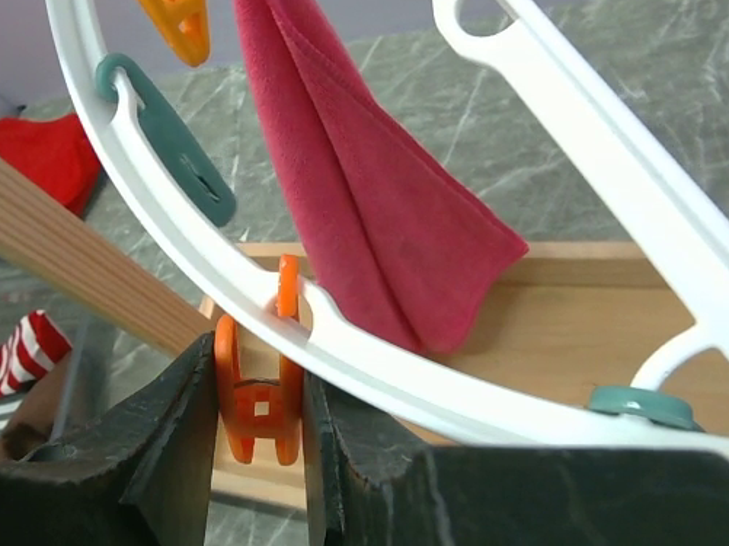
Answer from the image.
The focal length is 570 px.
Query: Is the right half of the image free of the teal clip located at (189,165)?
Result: Yes
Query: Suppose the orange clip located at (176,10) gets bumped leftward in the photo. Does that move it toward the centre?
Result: No
